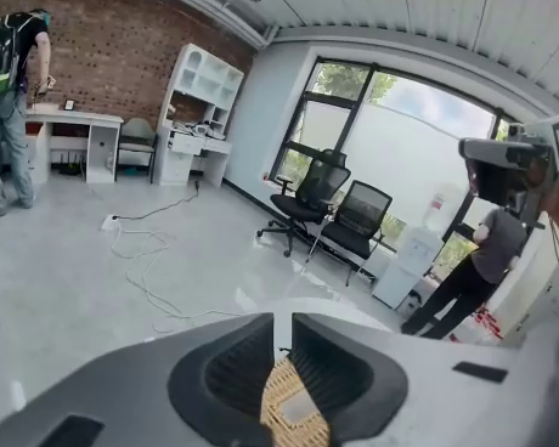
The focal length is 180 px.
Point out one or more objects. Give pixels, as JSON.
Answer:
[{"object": "wicker", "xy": [294, 436]}]

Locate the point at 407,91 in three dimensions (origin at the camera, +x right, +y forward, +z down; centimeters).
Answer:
(168.1, 180.6, -175.0)

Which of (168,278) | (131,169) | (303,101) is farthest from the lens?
(303,101)

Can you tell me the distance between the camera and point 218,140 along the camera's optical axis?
2.60 metres

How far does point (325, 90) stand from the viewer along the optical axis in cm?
245.0

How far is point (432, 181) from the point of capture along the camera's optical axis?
1.83m

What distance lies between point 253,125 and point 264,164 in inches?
28.81

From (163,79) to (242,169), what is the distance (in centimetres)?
187.6

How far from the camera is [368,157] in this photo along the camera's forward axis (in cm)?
224.3

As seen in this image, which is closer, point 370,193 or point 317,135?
point 370,193

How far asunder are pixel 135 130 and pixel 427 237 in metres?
3.67

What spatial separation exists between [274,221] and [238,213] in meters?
0.49

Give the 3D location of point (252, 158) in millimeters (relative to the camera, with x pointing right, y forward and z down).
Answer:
(-460, 2960, -1088)

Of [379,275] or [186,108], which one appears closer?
[379,275]

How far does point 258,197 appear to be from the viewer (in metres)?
2.97

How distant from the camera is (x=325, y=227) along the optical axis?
5.888 ft

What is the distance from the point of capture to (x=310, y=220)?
1847mm

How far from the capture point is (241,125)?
3.02 m
